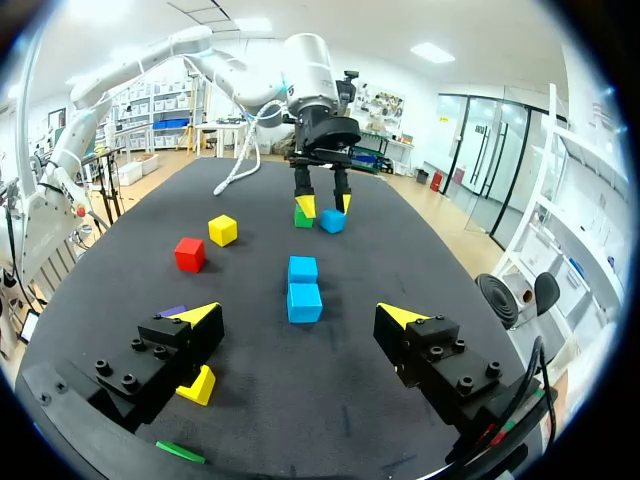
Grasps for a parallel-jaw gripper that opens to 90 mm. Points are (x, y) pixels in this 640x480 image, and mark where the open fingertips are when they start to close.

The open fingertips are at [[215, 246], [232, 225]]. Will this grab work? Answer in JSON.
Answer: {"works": true}

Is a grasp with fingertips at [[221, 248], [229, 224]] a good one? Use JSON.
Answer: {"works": true}

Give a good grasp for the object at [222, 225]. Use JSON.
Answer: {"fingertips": [[202, 231], [244, 240]]}

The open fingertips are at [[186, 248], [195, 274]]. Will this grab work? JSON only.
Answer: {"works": true}

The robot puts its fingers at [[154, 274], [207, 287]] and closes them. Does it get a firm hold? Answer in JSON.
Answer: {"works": false, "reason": "misses"}

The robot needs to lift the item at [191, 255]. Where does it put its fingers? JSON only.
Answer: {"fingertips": [[167, 257], [218, 262]]}

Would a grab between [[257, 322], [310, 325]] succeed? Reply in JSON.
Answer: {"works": false, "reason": "finger_hits_object"}

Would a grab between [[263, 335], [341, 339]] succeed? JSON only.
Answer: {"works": false, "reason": "misses"}

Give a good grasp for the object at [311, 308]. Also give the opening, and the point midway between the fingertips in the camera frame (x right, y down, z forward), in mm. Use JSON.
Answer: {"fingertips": [[278, 307], [325, 307]], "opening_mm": 51, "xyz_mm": [-4, 80, 213]}

